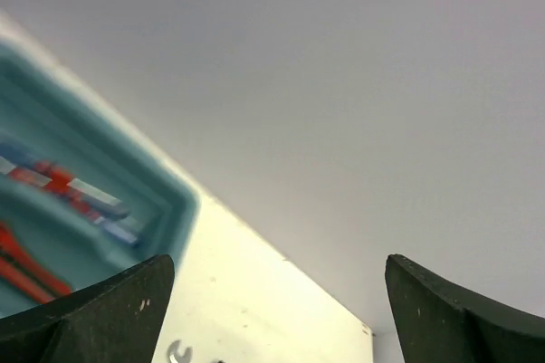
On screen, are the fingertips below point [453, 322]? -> no
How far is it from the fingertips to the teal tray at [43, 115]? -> 41.5cm
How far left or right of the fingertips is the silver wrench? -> left by 15.8cm
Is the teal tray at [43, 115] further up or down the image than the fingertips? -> up
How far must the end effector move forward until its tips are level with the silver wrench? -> 8.1cm
